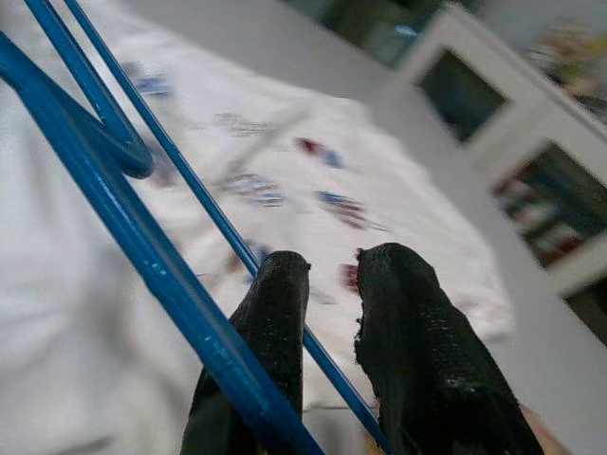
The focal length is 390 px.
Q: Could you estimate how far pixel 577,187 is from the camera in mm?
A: 918 millimetres.
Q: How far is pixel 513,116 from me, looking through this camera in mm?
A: 956 millimetres.
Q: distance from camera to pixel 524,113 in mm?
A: 940 millimetres.
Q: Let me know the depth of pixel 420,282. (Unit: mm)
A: 77 millimetres.
